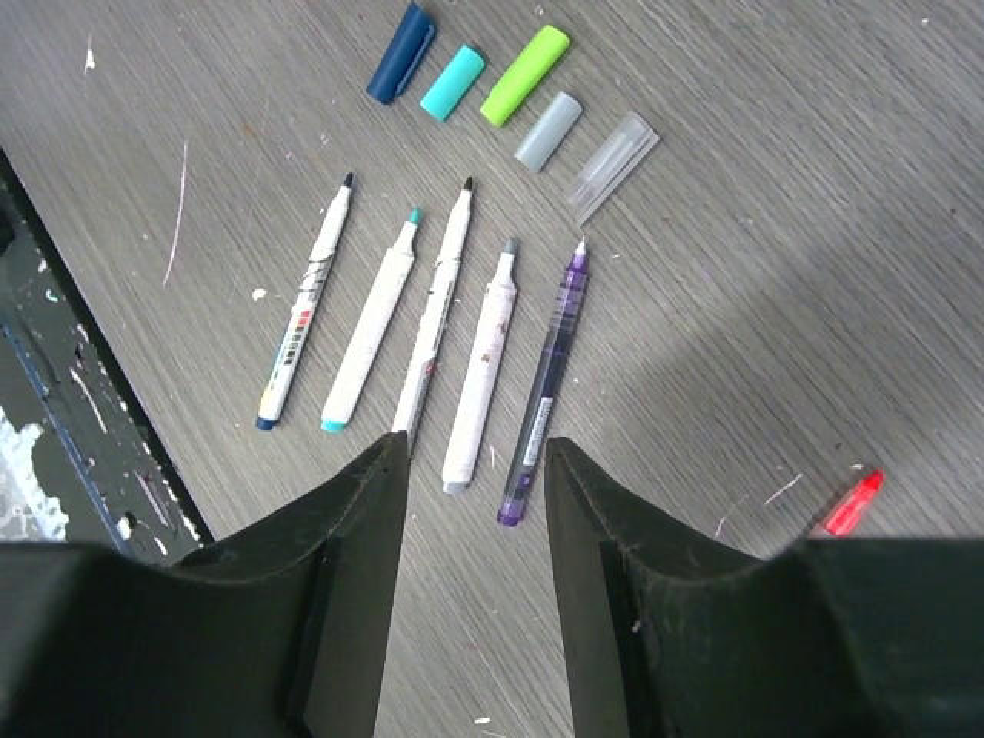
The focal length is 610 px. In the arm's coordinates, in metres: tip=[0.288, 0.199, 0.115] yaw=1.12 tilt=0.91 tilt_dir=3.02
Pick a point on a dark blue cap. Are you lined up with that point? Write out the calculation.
Dark blue cap: at (415, 34)
Going straight down, the gripper lands at: (577, 411)
Gap right in the picture ≈ -0.066 m
Gap up in the picture ≈ 0.158 m
Picture right, in the arm's axes = (cos(yaw), sin(yaw)) = (cos(1.12), sin(1.12)) = (0.436, 0.900)
Picture up, in the arm's axes = (-sin(yaw), cos(yaw)) = (-0.900, 0.436)
Move = gap right * picture right + gap up * picture up = -0.066 * (0.436, 0.900) + 0.158 * (-0.900, 0.436) = (-0.171, 0.009) m
New position = tip + move = (0.288, 0.199) + (-0.171, 0.009) = (0.117, 0.208) m
Length of the move = sqrt((-0.171)^2 + 0.009^2) = 0.171 m
Lined up (within 0.02 m)? 0.171 >= 0.02, so no
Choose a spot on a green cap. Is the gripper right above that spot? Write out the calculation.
Green cap: at (551, 42)
Going straight down, the gripper lands at: (577, 411)
Gap right in the picture ≈ -0.005 m
Gap up in the picture ≈ 0.142 m
Picture right, in the arm's axes = (cos(yaw), sin(yaw)) = (cos(1.12), sin(1.12)) = (0.436, 0.900)
Picture up, in the arm's axes = (-sin(yaw), cos(yaw)) = (-0.900, 0.436)
Move = gap right * picture right + gap up * picture up = -0.005 * (0.436, 0.900) + 0.142 * (-0.900, 0.436) = (-0.130, 0.057) m
New position = tip + move = (0.288, 0.199) + (-0.130, 0.057) = (0.158, 0.256) m
Length of the move = sqrt((-0.130)^2 + 0.057^2) = 0.142 m
Lined up (within 0.02 m)? 0.142 >= 0.02, so no
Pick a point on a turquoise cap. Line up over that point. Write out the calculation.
Turquoise cap: at (458, 76)
Going straight down, the gripper lands at: (577, 411)
Gap right in the picture ≈ -0.046 m
Gap up in the picture ≈ 0.138 m
Picture right, in the arm's axes = (cos(yaw), sin(yaw)) = (cos(1.12), sin(1.12)) = (0.436, 0.900)
Picture up, in the arm's axes = (-sin(yaw), cos(yaw)) = (-0.900, 0.436)
Move = gap right * picture right + gap up * picture up = -0.046 * (0.436, 0.900) + 0.138 * (-0.900, 0.436) = (-0.144, 0.019) m
New position = tip + move = (0.288, 0.199) + (-0.144, 0.019) = (0.144, 0.218) m
Length of the move = sqrt((-0.144)^2 + 0.019^2) = 0.145 m
Lined up already (within 0.02 m)? 0.145 >= 0.02, so no
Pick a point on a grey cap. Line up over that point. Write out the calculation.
Grey cap: at (558, 119)
Going straight down, the gripper lands at: (577, 411)
Gap right in the picture ≈ -0.003 m
Gap up in the picture ≈ 0.113 m
Picture right, in the arm's axes = (cos(yaw), sin(yaw)) = (cos(1.12), sin(1.12)) = (0.436, 0.900)
Picture up, in the arm's axes = (-sin(yaw), cos(yaw)) = (-0.900, 0.436)
Move = gap right * picture right + gap up * picture up = -0.003 * (0.436, 0.900) + 0.113 * (-0.900, 0.436) = (-0.103, 0.047) m
New position = tip + move = (0.288, 0.199) + (-0.103, 0.047) = (0.185, 0.246) m
Length of the move = sqrt((-0.103)^2 + 0.047^2) = 0.113 m
Lined up already (within 0.02 m)? 0.113 >= 0.02, so no
